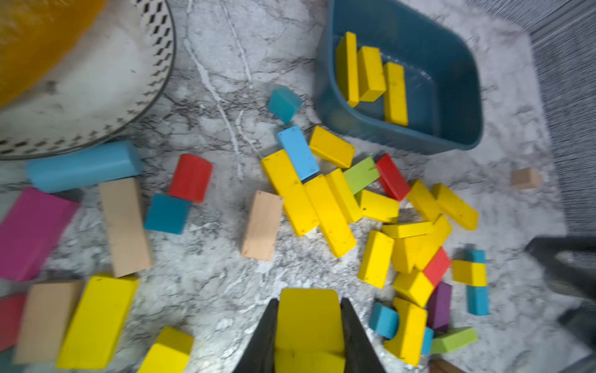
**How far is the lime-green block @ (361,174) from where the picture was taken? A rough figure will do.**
0.26 m

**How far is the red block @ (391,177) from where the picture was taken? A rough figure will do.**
0.28 m

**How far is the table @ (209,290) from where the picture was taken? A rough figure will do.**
0.20 m

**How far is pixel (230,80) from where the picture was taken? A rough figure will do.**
0.23 m

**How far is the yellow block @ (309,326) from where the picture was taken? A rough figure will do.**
0.08 m

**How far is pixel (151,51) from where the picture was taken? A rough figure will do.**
0.20 m

